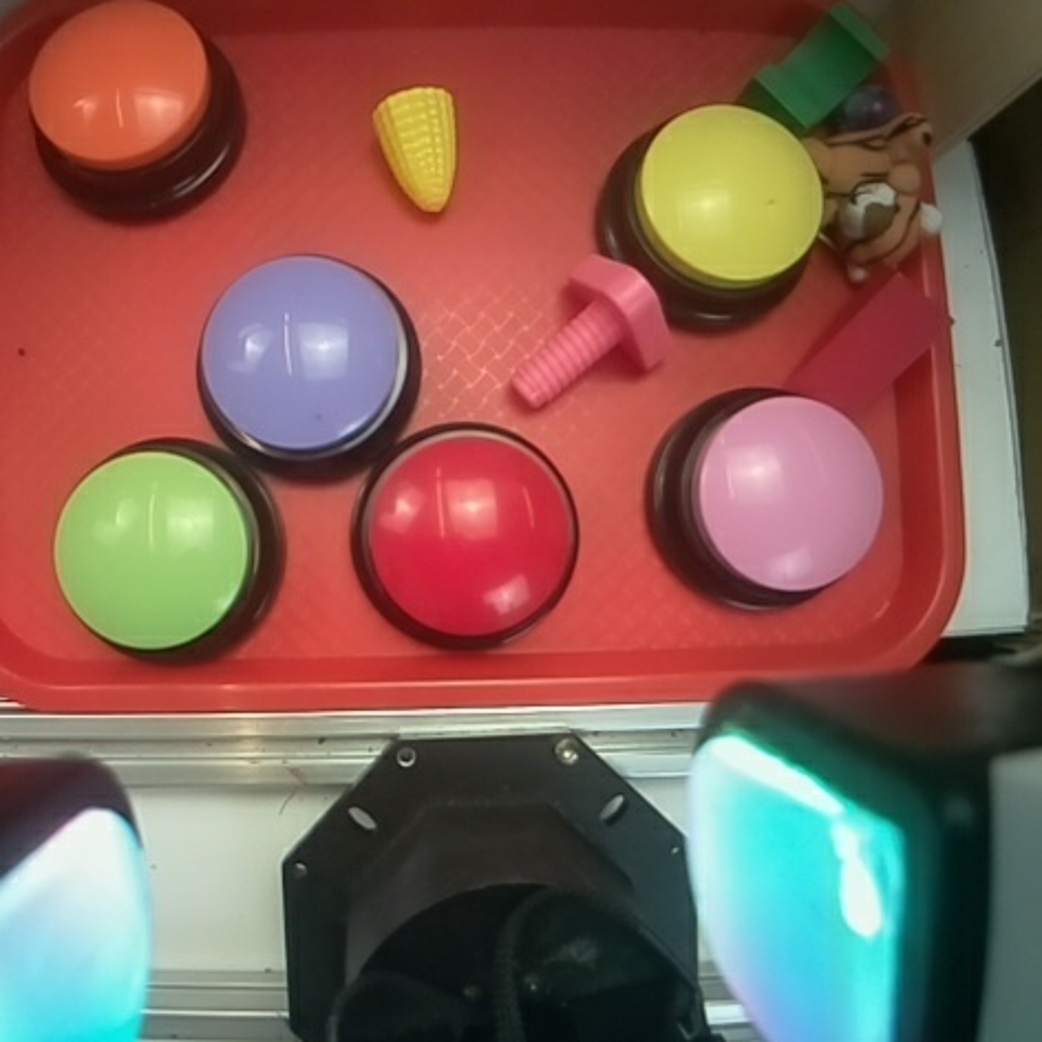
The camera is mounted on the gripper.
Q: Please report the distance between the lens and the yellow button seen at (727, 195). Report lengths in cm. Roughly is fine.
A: Measured from the camera, the yellow button seen at (727, 195) is 26 cm away.
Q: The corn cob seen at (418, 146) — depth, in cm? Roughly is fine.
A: The z-distance from the camera to the corn cob seen at (418, 146) is 28 cm.
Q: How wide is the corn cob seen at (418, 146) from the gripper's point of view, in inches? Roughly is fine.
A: The breadth of the corn cob seen at (418, 146) is about 1 in.
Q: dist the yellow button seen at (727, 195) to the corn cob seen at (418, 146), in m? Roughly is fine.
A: The vector from the yellow button seen at (727, 195) to the corn cob seen at (418, 146) has a length of 0.12 m.
